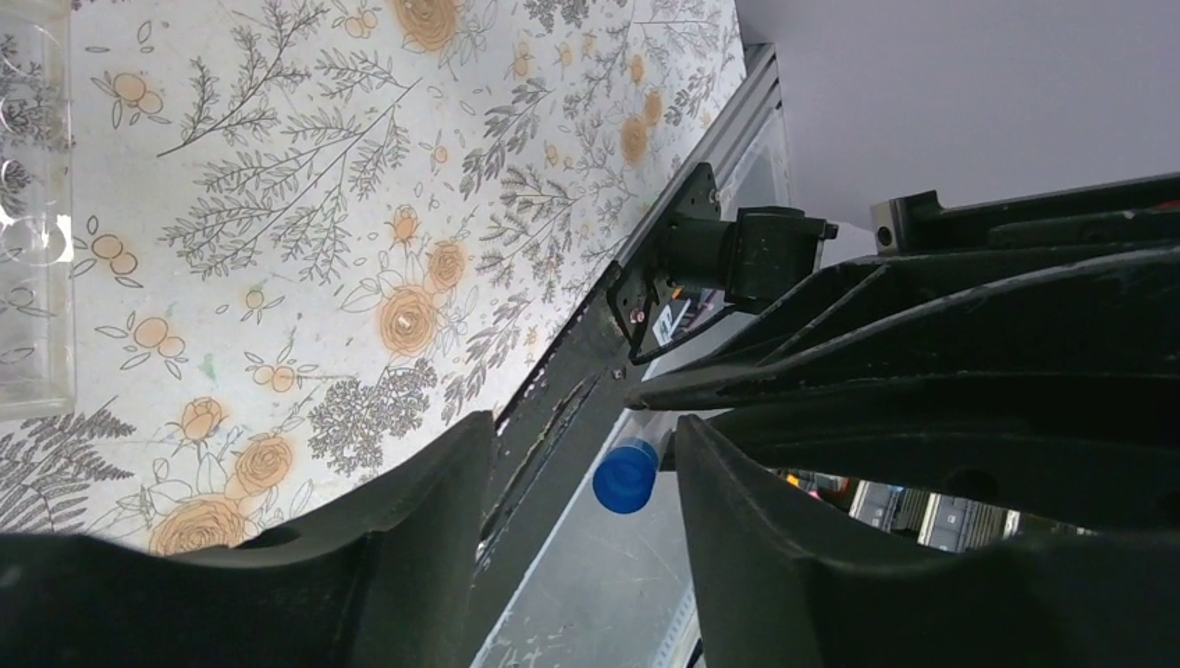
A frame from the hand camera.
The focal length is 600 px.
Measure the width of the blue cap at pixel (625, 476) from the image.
12 millimeters.
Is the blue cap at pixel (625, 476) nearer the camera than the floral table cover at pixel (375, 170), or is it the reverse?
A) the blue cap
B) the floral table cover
A
